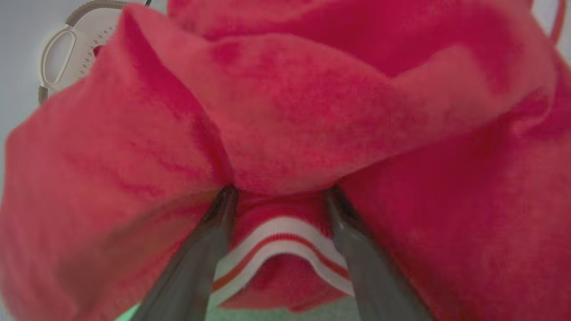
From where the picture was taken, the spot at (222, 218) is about 8.4 centimetres away.
